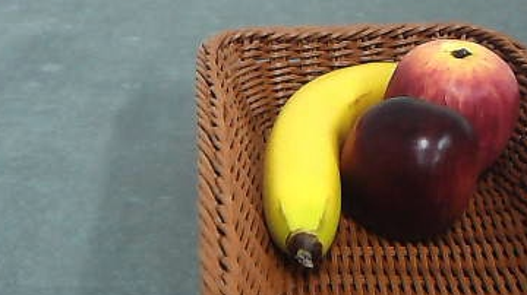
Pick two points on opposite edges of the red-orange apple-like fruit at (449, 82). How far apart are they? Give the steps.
Physical size ~ 6.7 cm
Opposite edges: (410, 51), (511, 131)
Apparent size = sqrt((511 - 410)**2 + (131 - 51)**2) = 129 px
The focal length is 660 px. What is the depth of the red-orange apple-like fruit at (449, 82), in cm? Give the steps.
Distance from the camera = focal length * physical size / apparent size = 660 * 6.7 / 129 = 34.3 cm
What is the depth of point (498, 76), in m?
0.341
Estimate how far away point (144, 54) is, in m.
0.565
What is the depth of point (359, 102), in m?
0.377
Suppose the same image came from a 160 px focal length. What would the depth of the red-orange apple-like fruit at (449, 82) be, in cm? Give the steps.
Distance from the camera = focal length * physical size / apparent size = 160 * 6.7 / 129 = 8.3 cm
